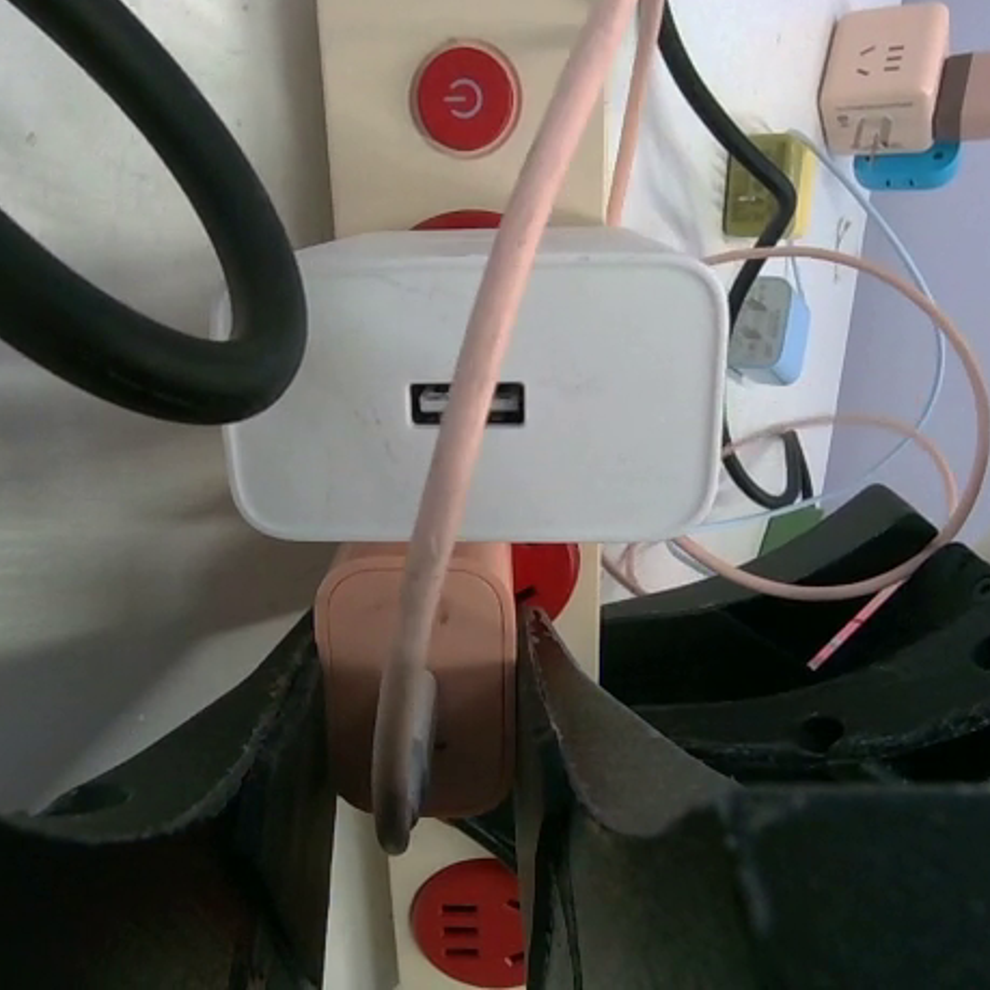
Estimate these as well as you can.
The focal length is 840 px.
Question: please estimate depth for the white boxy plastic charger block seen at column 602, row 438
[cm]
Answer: About 10.1 centimeters.

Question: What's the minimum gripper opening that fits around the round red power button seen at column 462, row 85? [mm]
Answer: 17 millimeters or so.

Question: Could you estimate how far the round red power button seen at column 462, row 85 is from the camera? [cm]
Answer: I'd estimate 13.1 centimeters.

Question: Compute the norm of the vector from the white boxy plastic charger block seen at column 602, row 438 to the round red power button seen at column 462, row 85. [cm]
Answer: approx 6.7 centimeters

